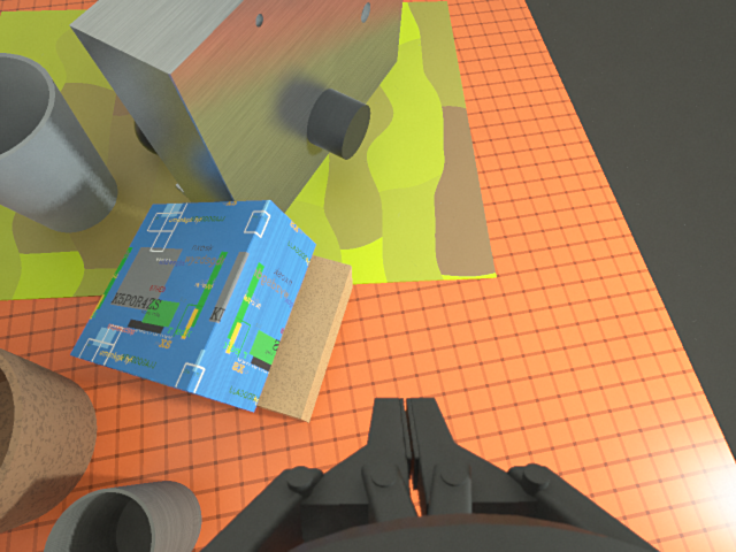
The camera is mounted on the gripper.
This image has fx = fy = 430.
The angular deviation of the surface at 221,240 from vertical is 63 deg.
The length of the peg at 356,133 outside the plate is 3 cm.
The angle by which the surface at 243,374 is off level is 63 deg.
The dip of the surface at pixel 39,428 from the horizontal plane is 86 deg.
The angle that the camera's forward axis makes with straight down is 22 deg.
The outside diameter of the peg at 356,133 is 4 cm.
